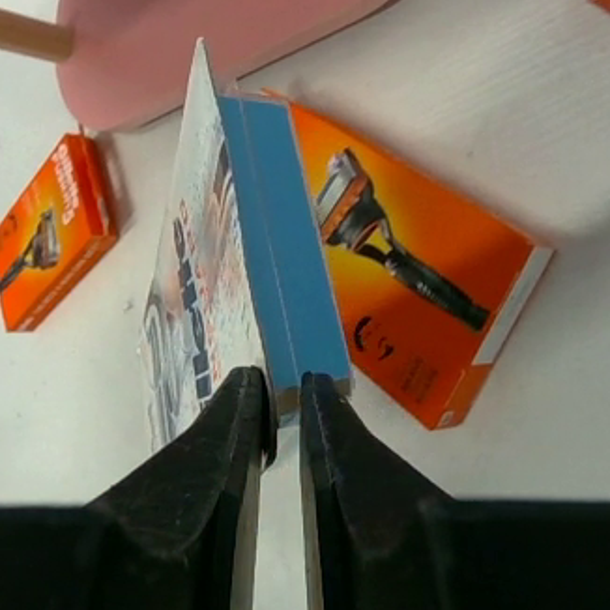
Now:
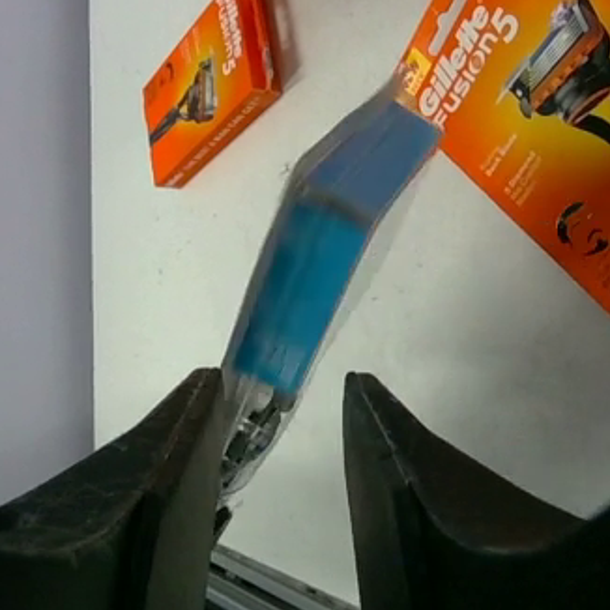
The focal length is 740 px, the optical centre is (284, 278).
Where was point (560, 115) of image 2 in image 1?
[344, 245]
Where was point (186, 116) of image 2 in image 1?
[31, 264]
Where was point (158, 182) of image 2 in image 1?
[9, 327]
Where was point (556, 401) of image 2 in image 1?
hidden
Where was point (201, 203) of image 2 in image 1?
[53, 344]
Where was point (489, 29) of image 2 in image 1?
hidden
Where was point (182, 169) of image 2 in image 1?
[32, 313]
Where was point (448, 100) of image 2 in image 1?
hidden
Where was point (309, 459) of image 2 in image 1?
hidden
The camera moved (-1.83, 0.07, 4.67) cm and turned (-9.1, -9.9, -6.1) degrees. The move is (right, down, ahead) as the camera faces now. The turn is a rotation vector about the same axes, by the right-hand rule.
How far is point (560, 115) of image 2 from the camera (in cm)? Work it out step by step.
Match in image 1: (344, 245)
Lens distortion: small
Without the rotation = (344, 245) rotated by (9.1, 9.9, 6.1) degrees = (488, 136)
Parallax in x = 488 - 560 = -72 px
Pixels from centre = 488 - 284 = 204 px
Depth = (focal length * move right - pixels from centre * move ahead) / parallax = (740 * (-1.83) - 204 * 4.67) / (-72) = (-1354.2 - 952.68) / (-72) = -2306.88 / (-72) = 32.0 cm
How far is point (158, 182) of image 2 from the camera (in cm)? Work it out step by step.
Match in image 1: (9, 327)
Lens distortion: small
Without the rotation = (9, 327) rotated by (9.1, 9.9, 6.1) degrees = (149, 188)
Parallax in x = 149 - 158 = -9 px, too small to triangulate
Depth: about 65.3 cm
